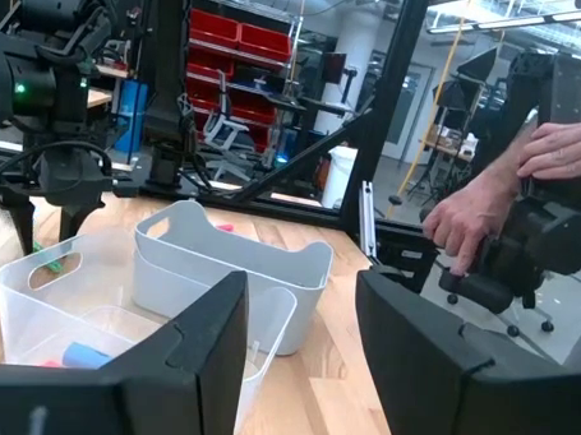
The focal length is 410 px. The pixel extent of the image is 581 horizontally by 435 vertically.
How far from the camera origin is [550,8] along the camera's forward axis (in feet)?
14.41

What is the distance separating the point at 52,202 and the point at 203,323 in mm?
371

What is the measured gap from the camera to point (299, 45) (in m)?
4.22

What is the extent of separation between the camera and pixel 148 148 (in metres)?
0.77

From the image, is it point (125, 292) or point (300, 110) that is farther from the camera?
point (300, 110)

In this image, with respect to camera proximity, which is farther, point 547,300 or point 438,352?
point 547,300

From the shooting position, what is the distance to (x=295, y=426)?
32.1 centimetres

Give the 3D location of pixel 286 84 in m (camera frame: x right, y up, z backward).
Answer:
(-0.043, 1.228, -3.839)

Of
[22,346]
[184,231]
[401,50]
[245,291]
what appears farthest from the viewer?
[401,50]

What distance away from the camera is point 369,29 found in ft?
14.00

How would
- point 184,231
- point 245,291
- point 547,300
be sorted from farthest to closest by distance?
point 547,300, point 184,231, point 245,291

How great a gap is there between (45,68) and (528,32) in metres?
5.30

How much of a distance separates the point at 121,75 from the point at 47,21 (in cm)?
382.5

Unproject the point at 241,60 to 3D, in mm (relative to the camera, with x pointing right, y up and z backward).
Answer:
(-480, 1532, -4021)

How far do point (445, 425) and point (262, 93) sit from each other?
12.842 feet

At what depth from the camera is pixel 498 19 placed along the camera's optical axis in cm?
457.2

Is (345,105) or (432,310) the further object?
(345,105)

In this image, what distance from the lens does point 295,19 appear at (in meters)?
4.17

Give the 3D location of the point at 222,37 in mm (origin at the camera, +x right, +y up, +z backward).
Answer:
(-659, 1736, -3959)

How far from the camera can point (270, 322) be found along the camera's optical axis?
36.2 cm

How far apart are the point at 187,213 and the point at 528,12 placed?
523.1 centimetres

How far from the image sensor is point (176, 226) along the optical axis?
1.589ft

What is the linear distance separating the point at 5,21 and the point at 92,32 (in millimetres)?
75
